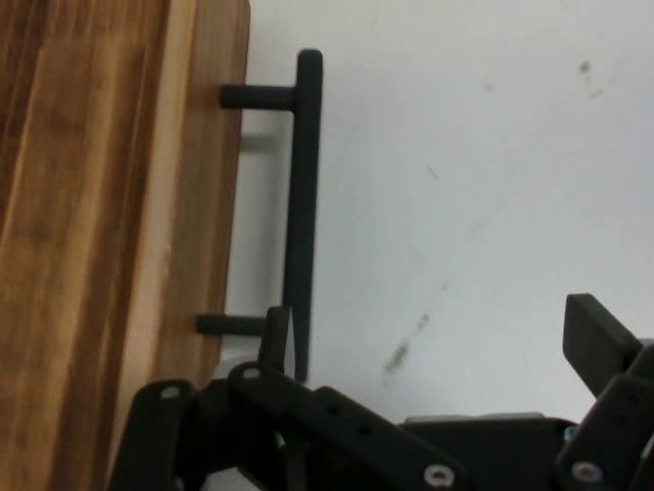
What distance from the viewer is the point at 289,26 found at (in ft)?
1.28

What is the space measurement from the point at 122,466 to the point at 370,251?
24.8 cm

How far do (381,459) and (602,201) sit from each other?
0.29m

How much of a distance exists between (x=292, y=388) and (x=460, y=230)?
0.24m

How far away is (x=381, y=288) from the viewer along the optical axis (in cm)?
33.8

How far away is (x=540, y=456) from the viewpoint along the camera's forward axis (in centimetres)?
10.6

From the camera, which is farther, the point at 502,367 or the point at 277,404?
the point at 502,367

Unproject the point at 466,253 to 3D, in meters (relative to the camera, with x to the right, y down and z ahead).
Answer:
(0.077, 0.005, 0.341)

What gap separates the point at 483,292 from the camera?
0.33m

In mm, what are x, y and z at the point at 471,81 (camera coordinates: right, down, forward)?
(86, -98, 372)

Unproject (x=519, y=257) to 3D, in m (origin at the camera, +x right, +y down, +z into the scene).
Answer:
(0.105, 0.007, 0.339)

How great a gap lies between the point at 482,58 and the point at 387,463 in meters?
0.33

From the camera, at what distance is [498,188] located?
0.35 meters

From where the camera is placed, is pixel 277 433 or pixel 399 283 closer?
pixel 277 433

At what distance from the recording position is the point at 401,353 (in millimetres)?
325

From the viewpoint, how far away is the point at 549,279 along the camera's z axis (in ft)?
1.09

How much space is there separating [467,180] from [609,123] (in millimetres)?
89

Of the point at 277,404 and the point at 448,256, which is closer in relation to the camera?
the point at 277,404

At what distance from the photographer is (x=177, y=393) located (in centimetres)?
12.8

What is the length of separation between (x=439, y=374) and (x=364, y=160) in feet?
0.42

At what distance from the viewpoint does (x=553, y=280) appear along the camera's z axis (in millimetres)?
333
